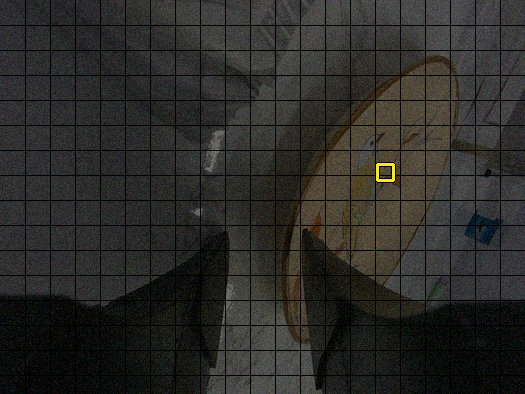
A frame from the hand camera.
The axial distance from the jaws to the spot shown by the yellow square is 2.7 inches.
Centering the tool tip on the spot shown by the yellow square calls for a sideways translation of 3.2 inches to the right.
